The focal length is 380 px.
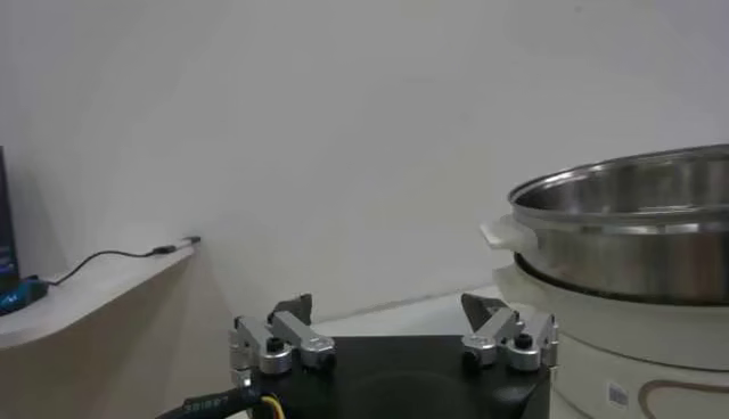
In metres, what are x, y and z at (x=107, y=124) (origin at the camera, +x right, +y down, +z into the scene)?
(-0.485, -0.164, 0.689)

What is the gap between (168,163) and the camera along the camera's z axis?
699 mm

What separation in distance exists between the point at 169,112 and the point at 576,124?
2.461ft

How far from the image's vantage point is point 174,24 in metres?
0.660

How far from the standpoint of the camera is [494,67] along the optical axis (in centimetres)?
66.7

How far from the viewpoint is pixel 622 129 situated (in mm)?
681

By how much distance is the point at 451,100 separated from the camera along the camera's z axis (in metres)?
0.678

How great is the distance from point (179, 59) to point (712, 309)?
79.0 centimetres

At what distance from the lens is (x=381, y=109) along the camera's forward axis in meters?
0.681

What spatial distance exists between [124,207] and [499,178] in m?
0.715

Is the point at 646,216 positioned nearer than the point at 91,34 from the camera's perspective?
Yes

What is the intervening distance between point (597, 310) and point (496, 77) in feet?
1.577

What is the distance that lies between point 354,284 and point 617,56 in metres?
0.633

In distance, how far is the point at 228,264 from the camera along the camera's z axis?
727 mm

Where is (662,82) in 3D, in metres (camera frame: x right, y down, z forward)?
(0.524, -0.232, 0.659)

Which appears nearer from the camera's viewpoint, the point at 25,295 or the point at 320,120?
the point at 25,295

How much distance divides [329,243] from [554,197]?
1.315ft

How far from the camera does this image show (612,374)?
0.324 metres

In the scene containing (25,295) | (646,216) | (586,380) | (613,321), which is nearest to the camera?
(646,216)

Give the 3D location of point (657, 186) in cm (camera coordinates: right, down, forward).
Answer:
(37.1, -3.4, 47.4)

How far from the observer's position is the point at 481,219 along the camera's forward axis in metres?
0.711

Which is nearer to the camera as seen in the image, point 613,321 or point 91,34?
point 613,321

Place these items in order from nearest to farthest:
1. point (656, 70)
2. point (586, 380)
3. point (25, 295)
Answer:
point (586, 380) → point (25, 295) → point (656, 70)
